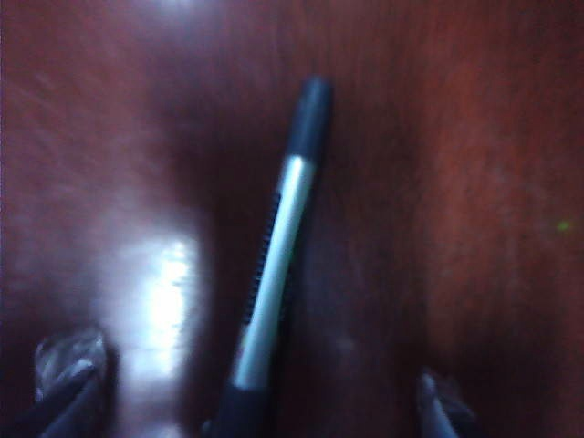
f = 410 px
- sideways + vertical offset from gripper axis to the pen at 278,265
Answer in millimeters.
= right: 4 and up: 21
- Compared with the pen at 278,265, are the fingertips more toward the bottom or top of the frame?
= bottom
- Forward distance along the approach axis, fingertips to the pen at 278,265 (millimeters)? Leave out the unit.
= 18
